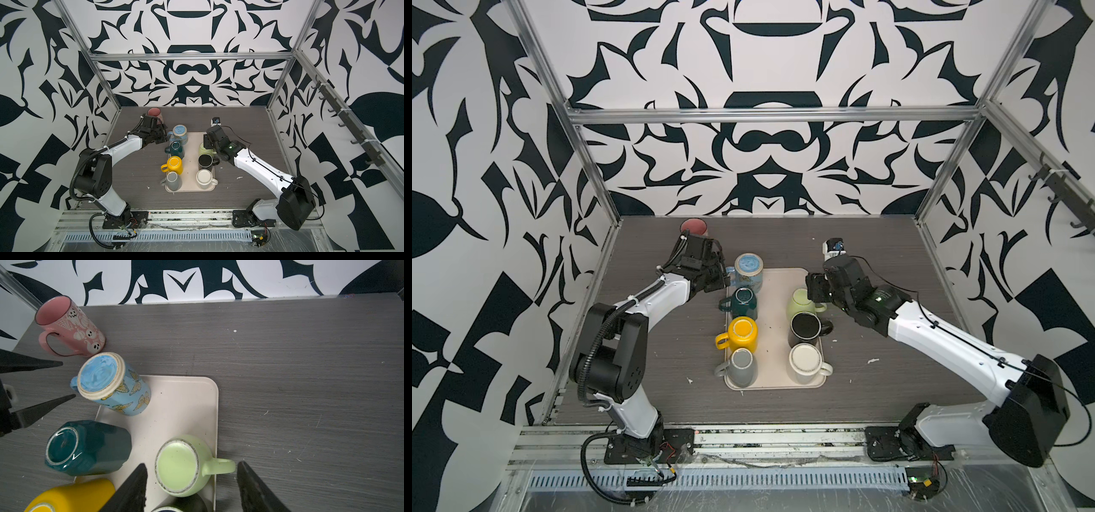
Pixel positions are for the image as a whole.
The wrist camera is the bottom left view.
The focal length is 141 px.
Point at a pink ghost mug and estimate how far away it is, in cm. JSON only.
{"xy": [70, 325], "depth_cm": 32.2}
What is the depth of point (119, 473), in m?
0.28
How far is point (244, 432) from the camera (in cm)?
27.7
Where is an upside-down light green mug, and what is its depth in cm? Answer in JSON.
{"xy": [179, 464], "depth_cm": 17.7}
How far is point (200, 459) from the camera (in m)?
0.18
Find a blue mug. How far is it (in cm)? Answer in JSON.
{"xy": [113, 384], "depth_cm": 22.4}
